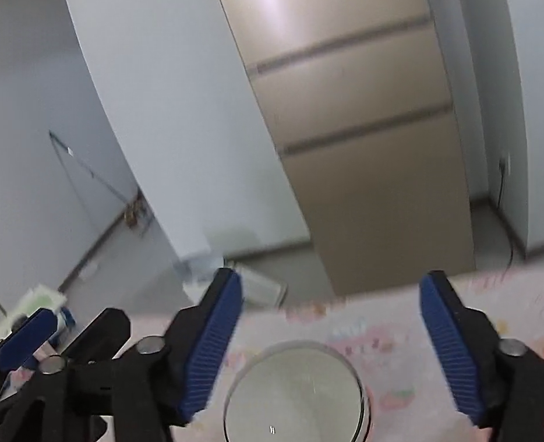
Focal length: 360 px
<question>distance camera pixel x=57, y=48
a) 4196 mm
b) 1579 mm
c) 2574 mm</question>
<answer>c)</answer>
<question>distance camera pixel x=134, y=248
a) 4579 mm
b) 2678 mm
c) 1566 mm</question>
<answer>b)</answer>
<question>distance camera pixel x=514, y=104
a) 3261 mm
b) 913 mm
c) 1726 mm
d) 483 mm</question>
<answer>b)</answer>
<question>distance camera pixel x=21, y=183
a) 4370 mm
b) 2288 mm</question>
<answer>b)</answer>
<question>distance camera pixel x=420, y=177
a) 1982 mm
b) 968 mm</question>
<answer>b)</answer>
